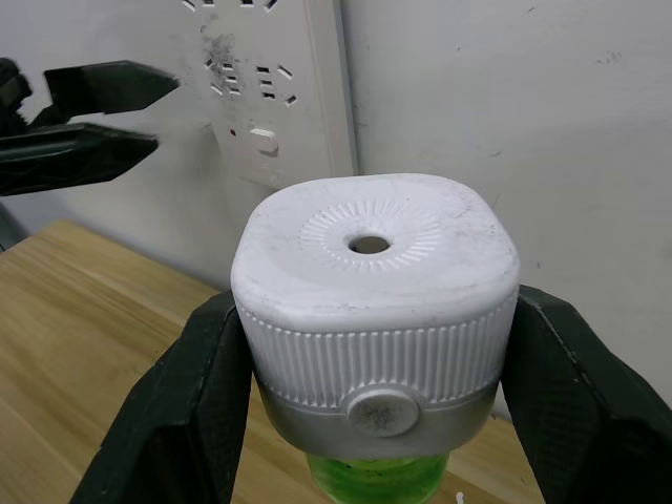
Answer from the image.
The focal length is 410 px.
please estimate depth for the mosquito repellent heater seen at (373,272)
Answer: The mosquito repellent heater seen at (373,272) sits 7.3 centimeters from the camera.
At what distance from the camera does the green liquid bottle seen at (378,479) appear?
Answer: The range from the camera to the green liquid bottle seen at (378,479) is 9.0 centimeters.
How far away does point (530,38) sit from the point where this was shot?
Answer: The z-distance from the camera to point (530,38) is 15.0 centimeters.
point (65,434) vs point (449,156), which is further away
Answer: Comparing point (65,434) with point (449,156), the object at greater depth is point (65,434).
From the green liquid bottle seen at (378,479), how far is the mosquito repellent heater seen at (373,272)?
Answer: Going straight from the green liquid bottle seen at (378,479) to the mosquito repellent heater seen at (373,272) covers 4.9 centimeters.
